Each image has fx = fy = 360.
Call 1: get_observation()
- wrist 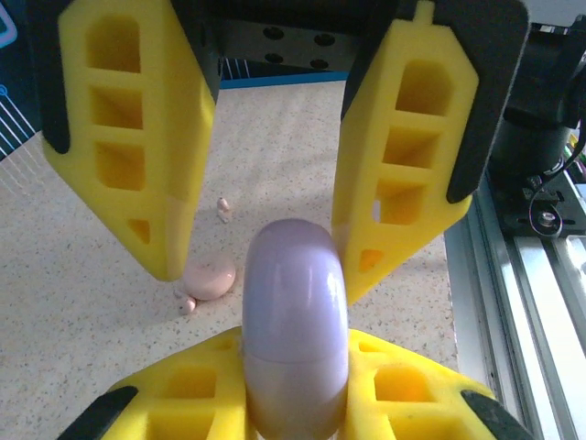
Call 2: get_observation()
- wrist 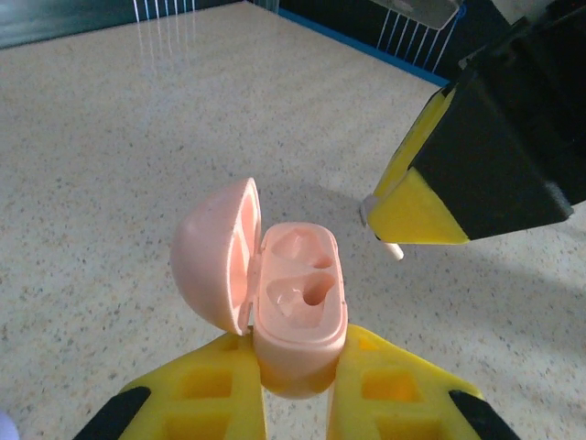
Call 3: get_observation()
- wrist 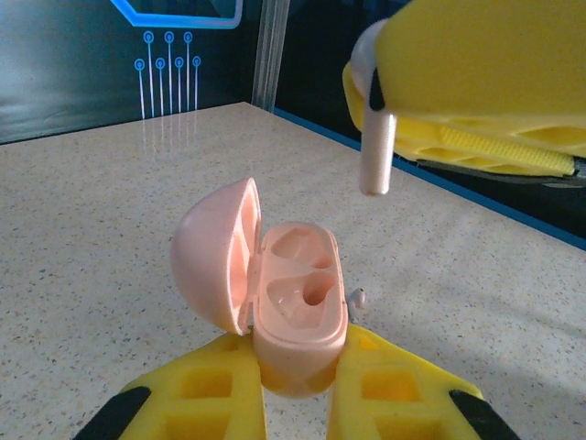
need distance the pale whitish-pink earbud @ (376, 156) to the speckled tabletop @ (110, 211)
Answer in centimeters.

That's roughly 37.1 cm.

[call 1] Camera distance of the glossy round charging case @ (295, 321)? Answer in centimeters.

The depth is 5.9 cm.

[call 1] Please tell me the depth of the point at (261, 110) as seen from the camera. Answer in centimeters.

58.7 cm, roughly.

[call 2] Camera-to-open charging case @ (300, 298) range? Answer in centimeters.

It's about 8.4 cm away.

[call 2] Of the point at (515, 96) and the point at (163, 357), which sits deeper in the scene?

The point at (163, 357) is the farther one.

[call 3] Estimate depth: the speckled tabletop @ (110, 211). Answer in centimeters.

Around 37.5 cm.

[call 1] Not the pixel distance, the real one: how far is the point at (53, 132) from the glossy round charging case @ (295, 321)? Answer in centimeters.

It's about 6.1 cm.

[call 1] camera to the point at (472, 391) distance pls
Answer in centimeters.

Looks like 6.0 cm.

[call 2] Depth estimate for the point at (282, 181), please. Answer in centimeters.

The depth is 34.1 cm.

